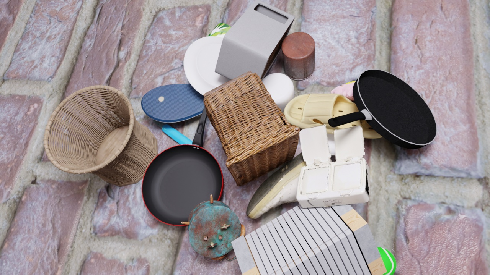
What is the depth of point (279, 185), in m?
0.796
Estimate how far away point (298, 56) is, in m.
0.914
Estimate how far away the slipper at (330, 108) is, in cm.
85.8
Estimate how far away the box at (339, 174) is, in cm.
73.5
